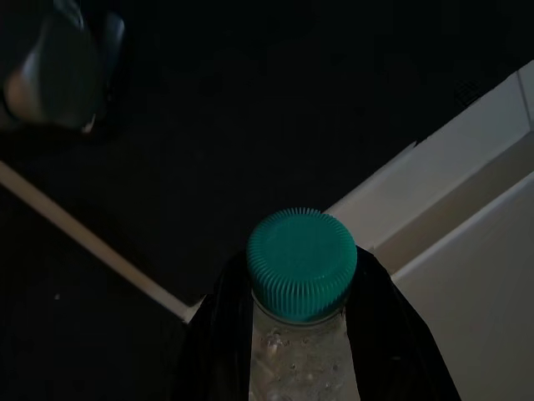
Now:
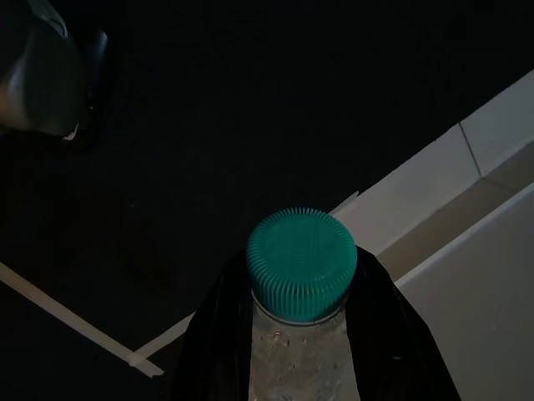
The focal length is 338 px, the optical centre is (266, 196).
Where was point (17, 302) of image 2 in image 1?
[81, 256]
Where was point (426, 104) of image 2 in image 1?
[487, 52]
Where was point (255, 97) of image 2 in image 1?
[324, 43]
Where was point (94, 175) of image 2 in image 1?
[163, 124]
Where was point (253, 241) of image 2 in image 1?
on the gripper
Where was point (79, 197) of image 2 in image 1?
[147, 147]
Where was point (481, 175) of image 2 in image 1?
[532, 127]
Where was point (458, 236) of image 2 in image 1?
[515, 185]
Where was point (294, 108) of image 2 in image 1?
[361, 55]
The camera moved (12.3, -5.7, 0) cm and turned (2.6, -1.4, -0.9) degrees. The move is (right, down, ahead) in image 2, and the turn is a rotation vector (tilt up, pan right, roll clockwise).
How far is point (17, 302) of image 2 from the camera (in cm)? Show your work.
Same point in image 1: (81, 256)
Lens distortion: small
With the camera's turn undone = (81, 256) rotated by (-2.6, 1.4, 0.9) degrees = (89, 268)
Disparity in x = 89 − 17 = 72 px
Pixels from centre = 89 − 266 = -177 px
Depth = (focal length × move right − pixels from centre × move ahead) ÷ disparity = (338 × 12.3 − (-177) × 0) ÷ 72 = (4157.4 − 0) ÷ 72 = 4157.4 ÷ 72 = 57.7 cm
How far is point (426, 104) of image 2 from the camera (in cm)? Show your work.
Same point in image 1: (487, 52)
Lens distortion: small
With the camera's turn undone = (487, 52) rotated by (-2.6, 1.4, 0.9) degrees = (497, 71)
Disparity in x = 497 − 426 = 71 px
Pixels from centre = 497 − 266 = 231 px
Depth = (focal length × move right − pixels from centre × move ahead) ÷ disparity = (338 × 12.3 − 231 × 0) ÷ 71 = (4157.4 − 0) ÷ 71 = 4157.4 ÷ 71 = 58.6 cm
